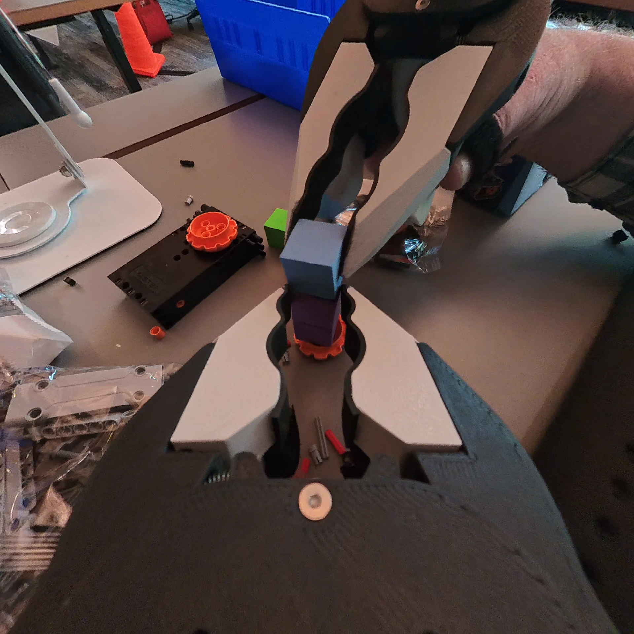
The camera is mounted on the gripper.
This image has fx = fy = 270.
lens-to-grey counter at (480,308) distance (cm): 20.8
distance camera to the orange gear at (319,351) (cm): 18.2
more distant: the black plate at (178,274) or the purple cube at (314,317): black plate
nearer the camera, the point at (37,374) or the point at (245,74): point at (37,374)
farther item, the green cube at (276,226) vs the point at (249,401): green cube at (276,226)
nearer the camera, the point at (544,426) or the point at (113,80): point at (544,426)
